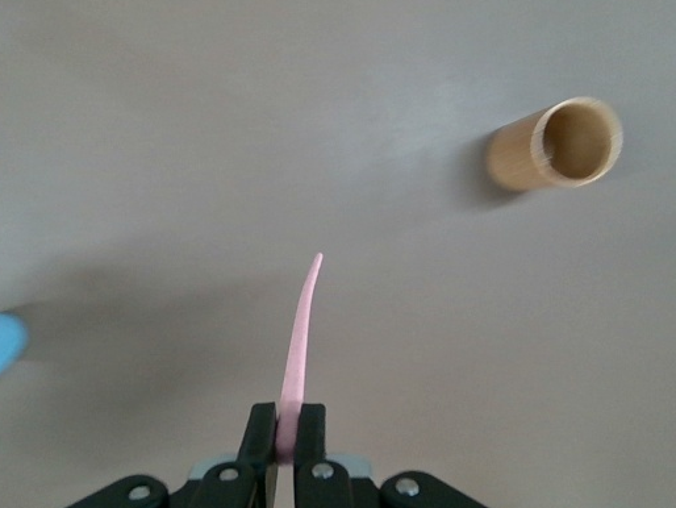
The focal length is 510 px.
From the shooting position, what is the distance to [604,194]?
0.614 meters

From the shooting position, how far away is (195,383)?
0.604 meters

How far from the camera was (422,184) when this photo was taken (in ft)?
1.959

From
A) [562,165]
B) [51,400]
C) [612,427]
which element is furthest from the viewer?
[612,427]

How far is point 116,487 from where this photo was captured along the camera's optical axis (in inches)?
4.31

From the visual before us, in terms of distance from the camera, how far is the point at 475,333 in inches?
24.47

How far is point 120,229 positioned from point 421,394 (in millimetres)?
407

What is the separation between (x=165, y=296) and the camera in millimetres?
590

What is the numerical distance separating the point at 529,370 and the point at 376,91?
0.383m

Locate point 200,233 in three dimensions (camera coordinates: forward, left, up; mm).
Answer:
(585, 160, 24)

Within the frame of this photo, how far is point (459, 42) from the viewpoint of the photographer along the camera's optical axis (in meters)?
0.581

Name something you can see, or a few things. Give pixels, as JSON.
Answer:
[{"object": "chopstick", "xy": [296, 348]}]

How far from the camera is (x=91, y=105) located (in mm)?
560

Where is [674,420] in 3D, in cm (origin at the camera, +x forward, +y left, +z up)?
(65.2, -42.3, -20.9)

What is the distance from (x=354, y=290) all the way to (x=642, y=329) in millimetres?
361

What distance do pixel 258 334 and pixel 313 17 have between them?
0.370 m

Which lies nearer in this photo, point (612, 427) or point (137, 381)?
point (137, 381)

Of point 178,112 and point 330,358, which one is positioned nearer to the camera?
point 178,112
